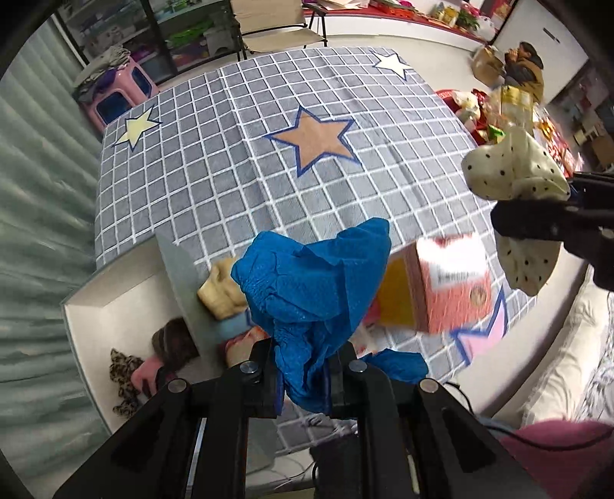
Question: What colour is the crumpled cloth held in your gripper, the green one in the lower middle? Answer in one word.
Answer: Blue

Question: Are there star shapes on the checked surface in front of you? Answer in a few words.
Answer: Yes, there are.

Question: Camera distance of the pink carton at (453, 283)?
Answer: 16.0 cm

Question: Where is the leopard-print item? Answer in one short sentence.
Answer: The leopard-print item is in the open box on the left.

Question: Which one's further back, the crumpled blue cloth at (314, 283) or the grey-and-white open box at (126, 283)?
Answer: the grey-and-white open box

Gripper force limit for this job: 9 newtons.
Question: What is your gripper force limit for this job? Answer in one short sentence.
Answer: My gripper force limit is 9 newtons.

